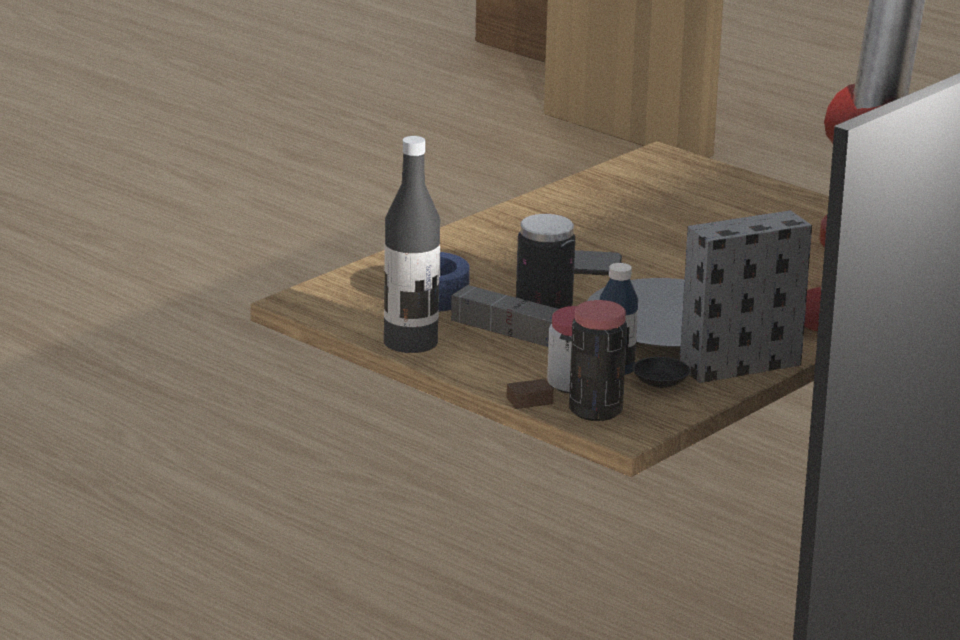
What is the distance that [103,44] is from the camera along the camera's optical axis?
7.389 meters

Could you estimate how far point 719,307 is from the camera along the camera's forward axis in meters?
3.783

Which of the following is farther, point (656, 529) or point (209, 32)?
point (209, 32)

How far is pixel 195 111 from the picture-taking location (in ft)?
22.756

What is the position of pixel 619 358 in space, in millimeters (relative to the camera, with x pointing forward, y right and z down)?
(3674, 183, 51)

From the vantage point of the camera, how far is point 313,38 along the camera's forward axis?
7.477m

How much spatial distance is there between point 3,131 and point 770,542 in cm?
259.9

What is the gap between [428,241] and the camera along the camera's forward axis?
12.551ft

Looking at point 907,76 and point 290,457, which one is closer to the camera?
point 907,76

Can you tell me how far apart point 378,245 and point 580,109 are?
921 millimetres

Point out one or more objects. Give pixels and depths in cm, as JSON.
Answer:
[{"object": "bowl", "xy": [661, 371], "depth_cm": 384.0}, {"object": "bottle", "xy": [412, 259], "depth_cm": 382.8}]

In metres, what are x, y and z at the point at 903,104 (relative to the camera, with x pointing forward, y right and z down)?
(3.298, 0.499, -0.254)

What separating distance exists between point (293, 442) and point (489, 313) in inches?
55.44

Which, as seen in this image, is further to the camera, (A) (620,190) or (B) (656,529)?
(B) (656,529)

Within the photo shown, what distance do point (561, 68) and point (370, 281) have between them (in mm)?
2857

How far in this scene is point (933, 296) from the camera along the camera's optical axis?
347.8 centimetres

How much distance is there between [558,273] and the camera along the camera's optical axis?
3984 millimetres

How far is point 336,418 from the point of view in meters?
5.385
